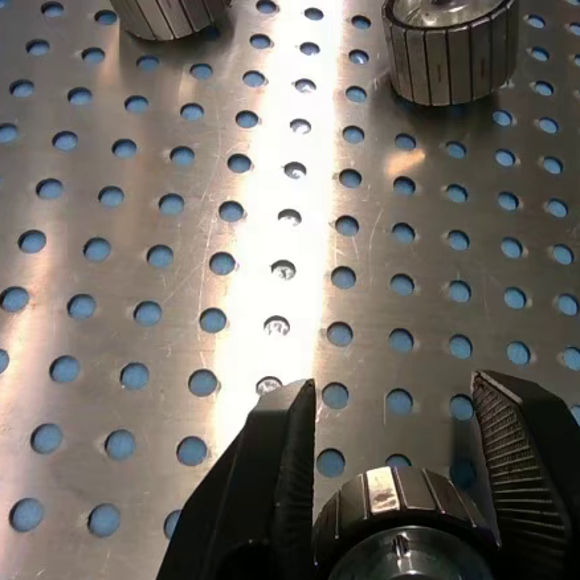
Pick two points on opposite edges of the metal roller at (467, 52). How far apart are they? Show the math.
Real size ≈ 3.6 cm
Opposite edges: (391, 52), (515, 52)
Apparent size = 515 − 391 = 124 px
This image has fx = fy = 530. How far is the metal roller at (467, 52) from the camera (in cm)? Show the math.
Depth = focal length × real size ÷ apparent size = 530 × 3.6 ÷ 124 = 15.4 cm
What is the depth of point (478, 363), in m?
0.136
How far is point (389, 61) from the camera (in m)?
0.164
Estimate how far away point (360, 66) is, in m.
0.175
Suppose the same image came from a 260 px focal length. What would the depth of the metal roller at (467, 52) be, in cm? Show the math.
Depth = focal length × real size ÷ apparent size = 260 × 3.6 ÷ 124 = 7.5 cm
